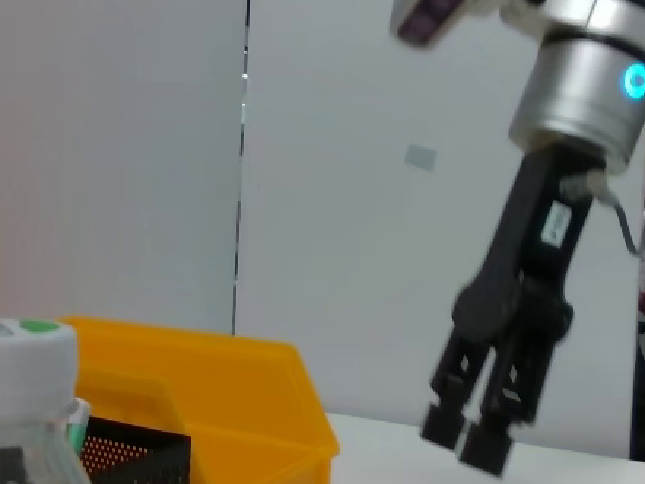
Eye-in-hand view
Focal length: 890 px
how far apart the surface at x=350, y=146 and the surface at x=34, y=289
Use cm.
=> 36.2
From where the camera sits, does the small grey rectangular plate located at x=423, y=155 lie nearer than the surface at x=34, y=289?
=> No.
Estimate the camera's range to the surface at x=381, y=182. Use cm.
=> 89.9
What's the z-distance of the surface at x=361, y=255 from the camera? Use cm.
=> 90.8
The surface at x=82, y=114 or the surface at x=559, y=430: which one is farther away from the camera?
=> surface at x=559, y=430
